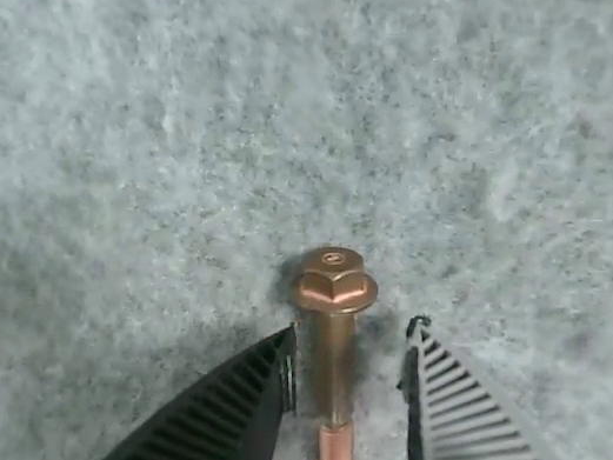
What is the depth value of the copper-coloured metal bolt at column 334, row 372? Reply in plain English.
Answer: It's roughly 5.0 in from the lens.
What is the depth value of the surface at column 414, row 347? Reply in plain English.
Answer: It's roughly 4.4 in from the lens.
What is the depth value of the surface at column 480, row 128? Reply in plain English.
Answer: It's roughly 4.5 in from the lens.
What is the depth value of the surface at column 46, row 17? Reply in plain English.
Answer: It's roughly 4.7 in from the lens.
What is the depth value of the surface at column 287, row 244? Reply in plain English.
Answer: It's roughly 5.2 in from the lens.
